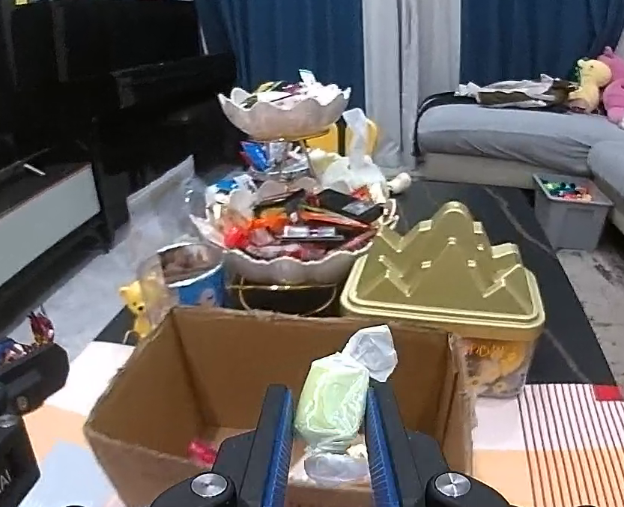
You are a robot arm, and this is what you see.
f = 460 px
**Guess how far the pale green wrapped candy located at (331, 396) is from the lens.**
approximately 4.7 in

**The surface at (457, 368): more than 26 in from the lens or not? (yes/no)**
no

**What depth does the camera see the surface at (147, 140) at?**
approximately 80.4 in

